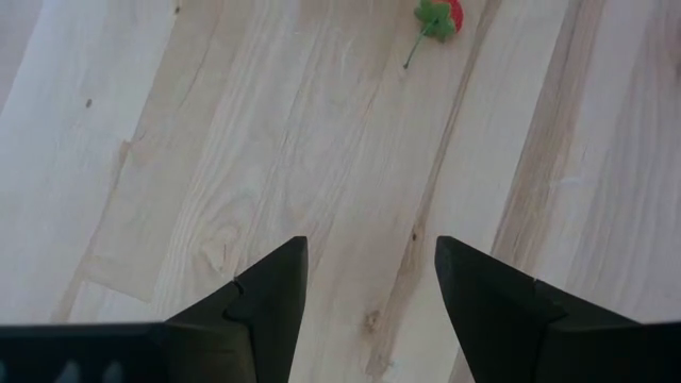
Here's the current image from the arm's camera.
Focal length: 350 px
**The spot at (628,237) — depth? [millimetres] Number only.**
197

**Please estimate how far the spot at (90,23) lies from the small red fruit at (438,16). [millimetres] Number only.**
226

**500 mm: is the small red fruit at (438,16) farther than that from the camera?**
no

**Tell me the distance from the viewpoint to the spot at (250,149). [millimetres] Number only.**
215

